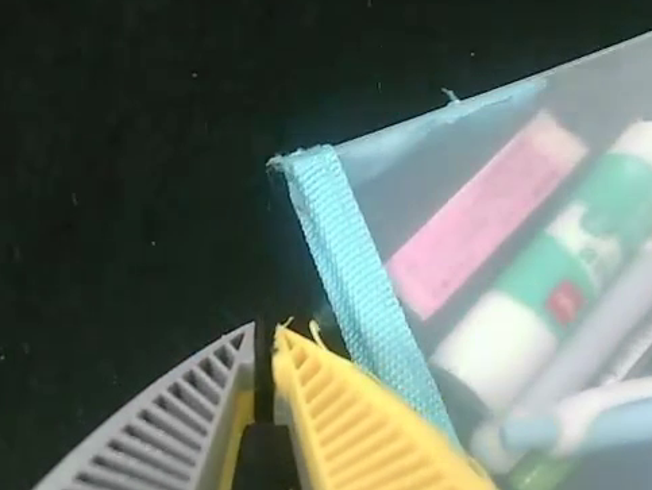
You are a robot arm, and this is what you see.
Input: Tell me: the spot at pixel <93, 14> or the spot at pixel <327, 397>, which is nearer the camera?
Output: the spot at pixel <327, 397>
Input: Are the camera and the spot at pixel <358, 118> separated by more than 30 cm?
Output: no
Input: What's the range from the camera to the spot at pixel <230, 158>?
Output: roughly 17.1 cm
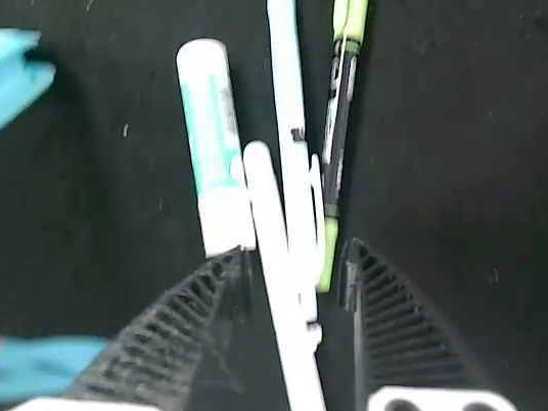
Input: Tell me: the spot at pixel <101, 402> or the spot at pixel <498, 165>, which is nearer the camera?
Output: the spot at pixel <101, 402>
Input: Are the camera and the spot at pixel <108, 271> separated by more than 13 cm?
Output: yes
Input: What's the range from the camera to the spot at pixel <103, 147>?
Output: roughly 21.1 cm
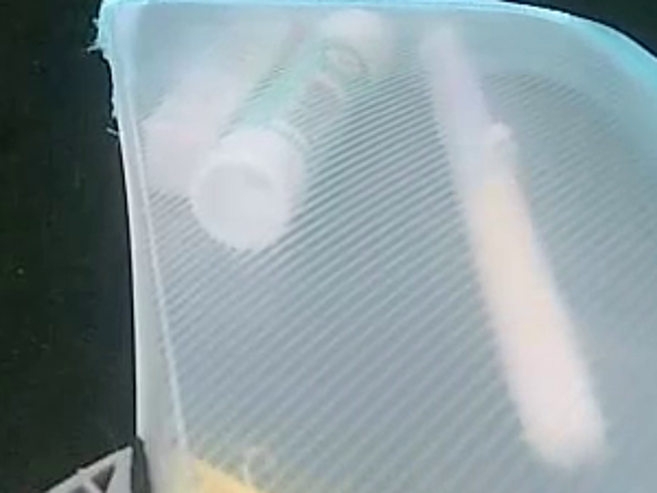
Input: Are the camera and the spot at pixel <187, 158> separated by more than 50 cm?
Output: no
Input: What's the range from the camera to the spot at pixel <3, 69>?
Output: roughly 24.4 cm
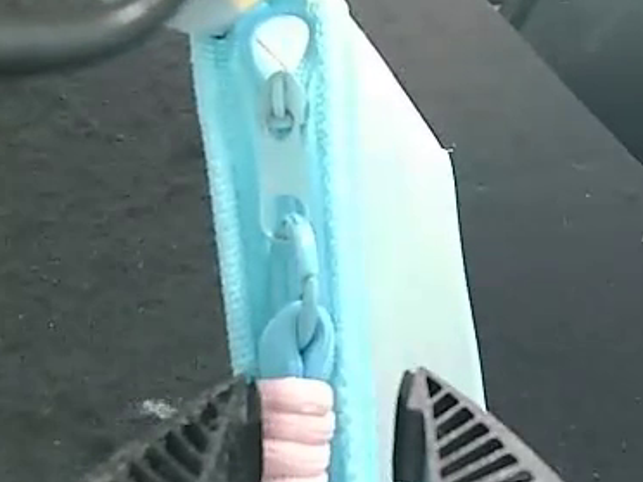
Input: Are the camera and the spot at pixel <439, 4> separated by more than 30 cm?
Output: yes
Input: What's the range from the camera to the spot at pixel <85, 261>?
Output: roughly 31.8 cm
